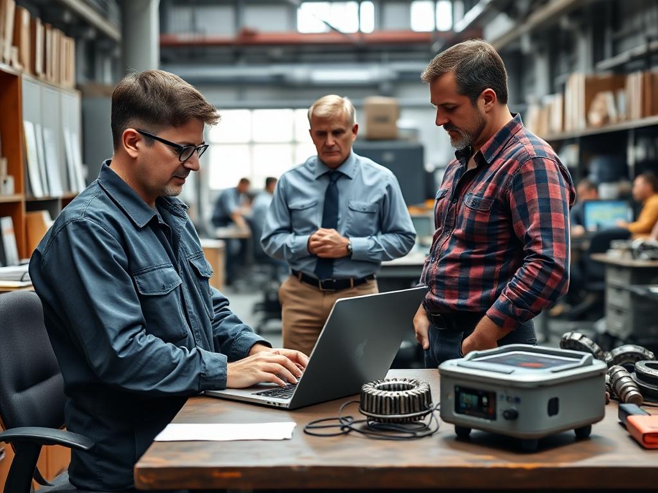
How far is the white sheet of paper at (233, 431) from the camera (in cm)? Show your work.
Edge pixels: (160, 432), (293, 431)
Actual size ≈ 22.2 cm
Size in the image = √((293 - 160)² + (432 - 431)²) = 133 px
Focal length ≈ 740 px
Depth = focal length × actual size / size in the image = 740 × 22.2 / 133 = 123.5 cm
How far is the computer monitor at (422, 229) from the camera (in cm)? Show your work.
Edge pixels: (423, 215), (428, 247)
Actual size ≈ 22.0 cm
Size in the image = √((428 - 423)² + (247 - 215)²) = 32 px
Depth = focal length × actual size / size in the image = 740 × 22.0 / 32 = 508.8 cm
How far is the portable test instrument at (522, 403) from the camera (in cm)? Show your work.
Edge pixels: (439, 396), (605, 396)
Actual size ≈ 26.2 cm
Size in the image = 605 - 439 = 166 px
Depth = focal length × actual size / size in the image = 740 × 26.2 / 166 = 116.8 cm
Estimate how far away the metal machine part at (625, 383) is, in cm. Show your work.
Edge pixels: (613, 365), (639, 405)
Actual size ≈ 9.3 cm
Size in the image = √((639 - 613)² + (405 - 365)²) = 48 px
Depth = focal length × actual size / size in the image = 740 × 9.3 / 48 = 143.4 cm
